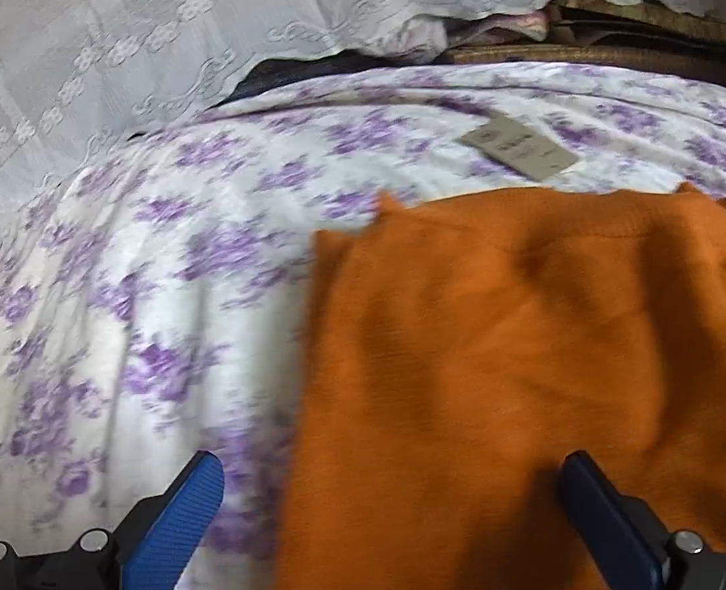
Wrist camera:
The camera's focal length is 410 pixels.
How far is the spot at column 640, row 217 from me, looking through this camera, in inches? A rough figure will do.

roughly 6 inches

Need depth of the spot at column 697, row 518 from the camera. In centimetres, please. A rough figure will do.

roughly 8 centimetres

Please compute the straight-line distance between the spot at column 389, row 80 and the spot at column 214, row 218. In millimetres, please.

roughly 215 millimetres

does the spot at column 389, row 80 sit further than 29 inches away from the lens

nope

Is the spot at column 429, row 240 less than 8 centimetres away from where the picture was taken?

nope

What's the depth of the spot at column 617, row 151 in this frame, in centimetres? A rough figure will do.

roughly 26 centimetres

